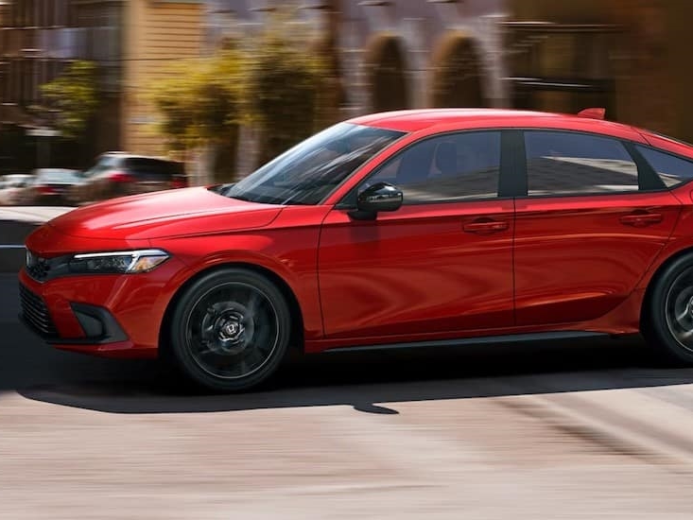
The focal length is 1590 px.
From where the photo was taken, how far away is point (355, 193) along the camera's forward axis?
819 cm

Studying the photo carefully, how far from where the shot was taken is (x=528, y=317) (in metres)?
8.52

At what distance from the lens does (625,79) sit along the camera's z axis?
1891 cm

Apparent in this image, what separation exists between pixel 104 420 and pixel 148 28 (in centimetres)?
2767

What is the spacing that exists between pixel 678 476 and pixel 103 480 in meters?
2.32

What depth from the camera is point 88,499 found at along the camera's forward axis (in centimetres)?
600

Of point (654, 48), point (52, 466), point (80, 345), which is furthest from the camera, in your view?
point (654, 48)

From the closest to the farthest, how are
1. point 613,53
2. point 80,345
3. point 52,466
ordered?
point 52,466
point 80,345
point 613,53

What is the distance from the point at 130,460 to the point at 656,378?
3283 millimetres

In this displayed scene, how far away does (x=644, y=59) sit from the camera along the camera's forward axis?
1853 cm

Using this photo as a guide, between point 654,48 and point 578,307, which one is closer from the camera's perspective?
point 578,307

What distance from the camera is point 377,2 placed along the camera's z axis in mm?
30244

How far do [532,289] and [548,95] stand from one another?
1582cm

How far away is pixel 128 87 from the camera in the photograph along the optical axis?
22.2m

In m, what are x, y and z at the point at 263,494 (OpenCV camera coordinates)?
(-0.32, 0.90, 6.11)

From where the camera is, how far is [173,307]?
7.90 meters

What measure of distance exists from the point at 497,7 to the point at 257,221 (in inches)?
712

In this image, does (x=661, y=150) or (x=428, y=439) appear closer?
(x=428, y=439)

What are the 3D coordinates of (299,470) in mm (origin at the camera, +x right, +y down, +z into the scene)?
(-193, 858, 6495)

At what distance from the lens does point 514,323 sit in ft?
27.9

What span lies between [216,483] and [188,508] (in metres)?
0.39

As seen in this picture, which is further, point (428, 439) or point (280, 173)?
point (280, 173)

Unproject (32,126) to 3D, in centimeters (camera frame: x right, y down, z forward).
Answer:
(-452, -193, 2305)
